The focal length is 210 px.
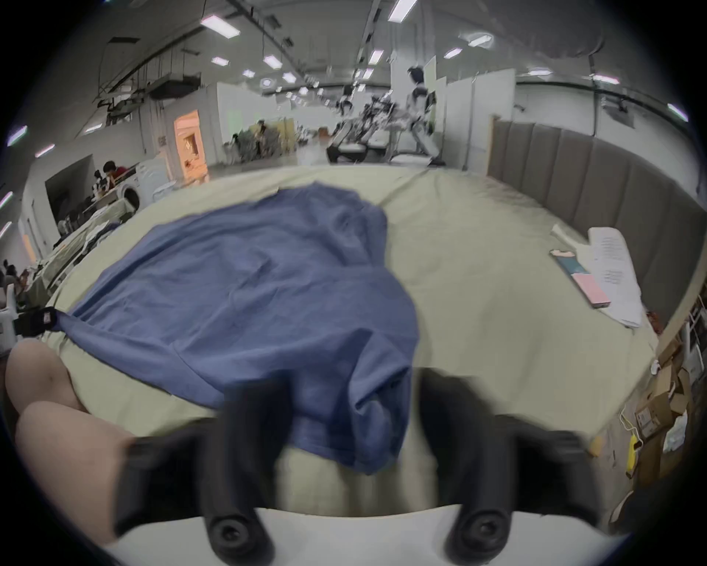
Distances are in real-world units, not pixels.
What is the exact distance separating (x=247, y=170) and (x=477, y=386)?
571.5 cm

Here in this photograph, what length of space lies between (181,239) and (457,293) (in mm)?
489

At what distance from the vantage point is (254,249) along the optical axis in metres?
0.27

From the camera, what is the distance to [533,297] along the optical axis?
0.702ft

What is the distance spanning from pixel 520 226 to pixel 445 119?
14.009 feet

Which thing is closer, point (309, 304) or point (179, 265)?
point (309, 304)

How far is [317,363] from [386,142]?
565.4cm

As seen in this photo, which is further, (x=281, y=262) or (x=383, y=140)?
(x=383, y=140)

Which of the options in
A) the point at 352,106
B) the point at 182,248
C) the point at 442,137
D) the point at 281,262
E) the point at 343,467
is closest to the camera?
the point at 343,467

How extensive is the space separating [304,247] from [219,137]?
311.34 inches

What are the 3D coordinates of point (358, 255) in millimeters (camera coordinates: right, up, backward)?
(6, 34, -249)

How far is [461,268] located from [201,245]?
41.6cm

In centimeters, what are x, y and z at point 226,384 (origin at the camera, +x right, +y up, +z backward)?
(-8.7, -6.9, -11.7)

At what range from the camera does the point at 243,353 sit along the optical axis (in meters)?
0.13

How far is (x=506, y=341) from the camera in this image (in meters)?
0.17

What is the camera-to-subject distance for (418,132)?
6.693 feet

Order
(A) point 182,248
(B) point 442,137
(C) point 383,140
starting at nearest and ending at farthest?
1. (A) point 182,248
2. (B) point 442,137
3. (C) point 383,140

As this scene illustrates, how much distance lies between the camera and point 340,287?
8.17 inches

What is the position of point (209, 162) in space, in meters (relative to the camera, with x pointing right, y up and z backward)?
(-5.020, 4.208, -5.398)

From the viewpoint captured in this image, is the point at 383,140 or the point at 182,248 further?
the point at 383,140

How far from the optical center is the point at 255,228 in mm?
329

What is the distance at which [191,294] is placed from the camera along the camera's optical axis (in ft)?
0.70

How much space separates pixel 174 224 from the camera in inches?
15.08
